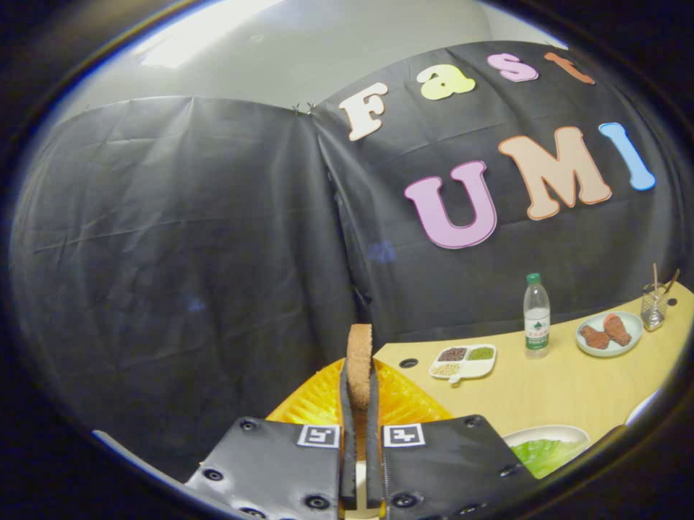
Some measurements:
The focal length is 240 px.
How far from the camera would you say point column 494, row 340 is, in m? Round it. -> 0.57 metres.
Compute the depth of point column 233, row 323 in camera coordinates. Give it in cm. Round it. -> 65 centimetres.
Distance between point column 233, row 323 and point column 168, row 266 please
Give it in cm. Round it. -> 29 centimetres.
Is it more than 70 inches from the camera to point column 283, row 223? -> No.
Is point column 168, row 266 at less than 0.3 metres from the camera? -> No.
